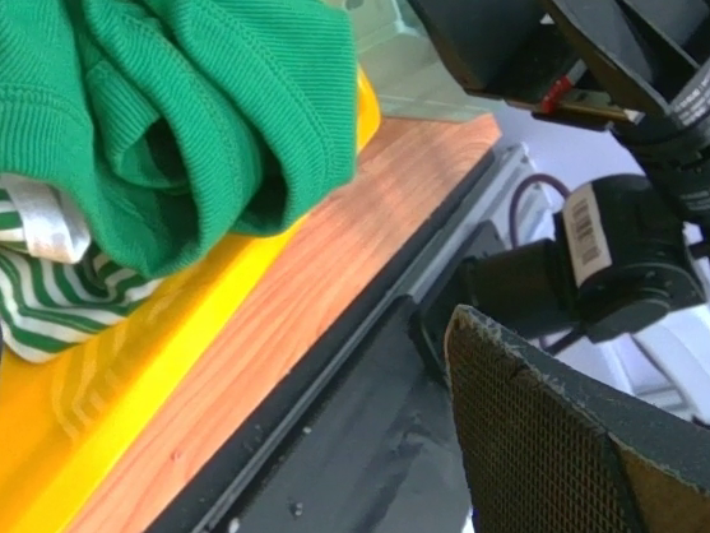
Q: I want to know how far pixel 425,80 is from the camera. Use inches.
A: It's 20.2 in away.
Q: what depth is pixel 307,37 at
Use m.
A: It's about 0.274 m away.
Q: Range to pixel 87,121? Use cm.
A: The camera is 21.6 cm from pixel 87,121.
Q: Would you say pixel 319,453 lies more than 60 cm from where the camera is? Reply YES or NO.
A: NO
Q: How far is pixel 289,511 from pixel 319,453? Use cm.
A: I get 3.9 cm.
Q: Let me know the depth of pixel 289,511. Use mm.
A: 359 mm from the camera.
